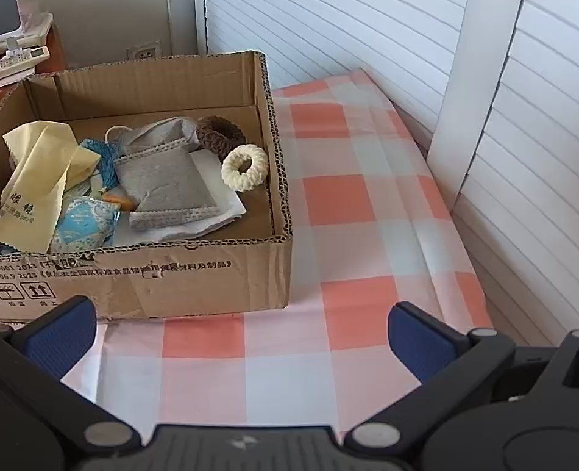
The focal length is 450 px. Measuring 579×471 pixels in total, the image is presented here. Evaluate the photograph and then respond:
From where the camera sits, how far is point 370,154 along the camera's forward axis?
0.43m

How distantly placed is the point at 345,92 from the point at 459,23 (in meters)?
0.17

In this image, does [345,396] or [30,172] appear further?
[30,172]

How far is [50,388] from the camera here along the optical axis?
6.5cm

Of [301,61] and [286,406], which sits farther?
[301,61]

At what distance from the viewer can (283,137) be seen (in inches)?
17.47

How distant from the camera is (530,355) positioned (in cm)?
8.5

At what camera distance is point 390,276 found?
0.34 meters

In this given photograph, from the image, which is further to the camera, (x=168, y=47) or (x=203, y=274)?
(x=168, y=47)

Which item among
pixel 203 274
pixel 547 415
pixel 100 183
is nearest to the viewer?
pixel 547 415

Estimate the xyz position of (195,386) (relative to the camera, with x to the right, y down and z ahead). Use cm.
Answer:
(-5.9, 9.8, 27.8)

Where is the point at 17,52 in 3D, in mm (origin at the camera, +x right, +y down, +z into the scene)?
(-479, -319, 652)

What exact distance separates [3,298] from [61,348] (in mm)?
213

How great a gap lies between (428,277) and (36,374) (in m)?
0.31

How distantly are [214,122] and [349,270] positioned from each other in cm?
17.3

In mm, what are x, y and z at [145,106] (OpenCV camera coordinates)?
(-149, -134, 444)

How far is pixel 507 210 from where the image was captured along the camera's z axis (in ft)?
1.25

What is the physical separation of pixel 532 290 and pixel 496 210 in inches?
3.28

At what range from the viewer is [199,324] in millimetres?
309

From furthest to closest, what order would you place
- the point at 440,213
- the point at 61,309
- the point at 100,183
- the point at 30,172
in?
the point at 440,213 > the point at 100,183 > the point at 30,172 > the point at 61,309

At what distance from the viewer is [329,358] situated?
0.968 ft

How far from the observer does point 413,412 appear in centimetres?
6.6

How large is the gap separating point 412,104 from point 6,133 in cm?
43.4
